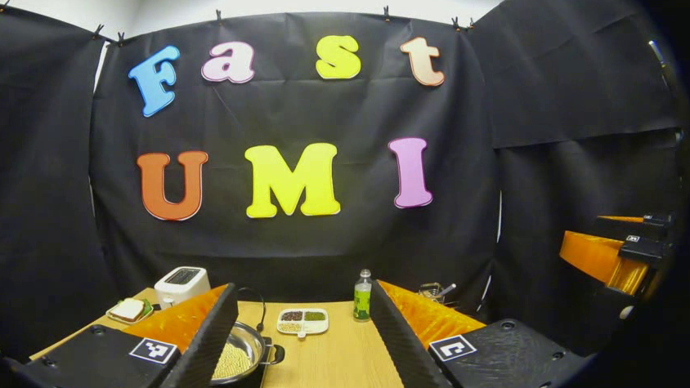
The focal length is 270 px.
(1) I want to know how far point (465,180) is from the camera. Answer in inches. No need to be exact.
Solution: 39
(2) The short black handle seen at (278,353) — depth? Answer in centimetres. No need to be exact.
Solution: 52
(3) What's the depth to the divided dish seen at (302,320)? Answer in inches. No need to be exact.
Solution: 28
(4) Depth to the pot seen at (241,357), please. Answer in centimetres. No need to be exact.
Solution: 45
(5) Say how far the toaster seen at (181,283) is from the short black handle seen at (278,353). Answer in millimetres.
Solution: 370
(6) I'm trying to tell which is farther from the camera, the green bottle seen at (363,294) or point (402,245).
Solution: point (402,245)
